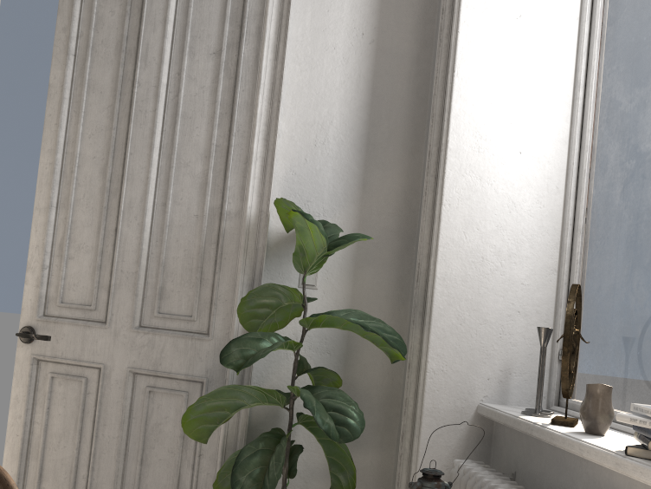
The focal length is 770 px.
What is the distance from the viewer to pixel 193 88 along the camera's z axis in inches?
130

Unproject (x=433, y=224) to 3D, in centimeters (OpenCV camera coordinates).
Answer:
(40, -7, 291)

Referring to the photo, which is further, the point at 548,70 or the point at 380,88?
the point at 380,88

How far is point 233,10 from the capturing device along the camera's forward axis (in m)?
3.29

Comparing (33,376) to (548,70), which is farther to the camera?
(33,376)

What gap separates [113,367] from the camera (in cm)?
322

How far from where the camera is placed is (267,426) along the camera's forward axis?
3.06 m

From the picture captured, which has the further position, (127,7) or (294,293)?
(127,7)

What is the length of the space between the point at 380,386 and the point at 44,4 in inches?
1621

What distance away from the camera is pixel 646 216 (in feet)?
7.82

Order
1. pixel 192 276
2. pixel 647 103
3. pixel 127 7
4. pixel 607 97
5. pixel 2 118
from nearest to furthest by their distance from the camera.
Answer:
pixel 647 103
pixel 607 97
pixel 192 276
pixel 127 7
pixel 2 118

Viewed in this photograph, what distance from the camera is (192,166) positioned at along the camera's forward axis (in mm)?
3257

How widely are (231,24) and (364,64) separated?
23.3 inches

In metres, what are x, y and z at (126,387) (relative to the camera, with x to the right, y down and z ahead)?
(-0.84, 0.60, 3.19)

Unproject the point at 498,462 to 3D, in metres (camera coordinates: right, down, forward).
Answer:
(0.61, 0.77, 2.71)

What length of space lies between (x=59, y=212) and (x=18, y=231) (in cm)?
4191

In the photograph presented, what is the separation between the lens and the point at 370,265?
3.16 m

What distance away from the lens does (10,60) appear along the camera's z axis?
132ft

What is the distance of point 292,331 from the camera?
310 cm

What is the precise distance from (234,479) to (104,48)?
80.1 inches

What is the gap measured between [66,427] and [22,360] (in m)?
0.37

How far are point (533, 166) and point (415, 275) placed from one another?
59cm

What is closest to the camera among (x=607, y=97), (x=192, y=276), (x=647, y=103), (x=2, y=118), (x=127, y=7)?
(x=647, y=103)
